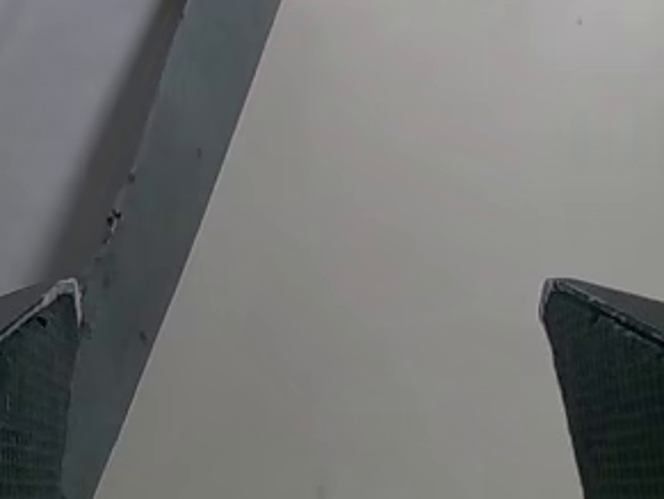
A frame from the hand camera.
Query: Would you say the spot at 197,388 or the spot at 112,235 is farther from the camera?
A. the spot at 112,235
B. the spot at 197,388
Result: B
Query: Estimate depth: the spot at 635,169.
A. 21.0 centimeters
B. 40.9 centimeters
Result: A
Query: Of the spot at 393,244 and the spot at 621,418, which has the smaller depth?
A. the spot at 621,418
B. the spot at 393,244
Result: A
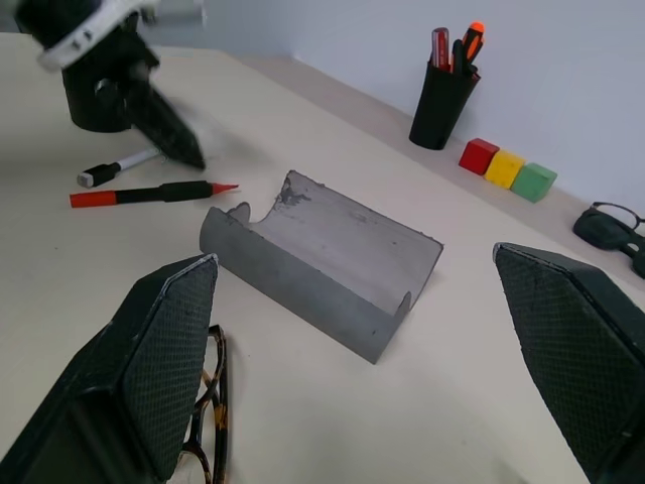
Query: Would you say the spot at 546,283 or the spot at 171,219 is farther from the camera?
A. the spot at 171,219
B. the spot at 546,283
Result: A
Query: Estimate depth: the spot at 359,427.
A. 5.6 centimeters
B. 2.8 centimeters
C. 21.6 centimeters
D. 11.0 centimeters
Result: C
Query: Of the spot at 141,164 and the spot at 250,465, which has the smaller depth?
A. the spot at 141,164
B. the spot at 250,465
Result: B
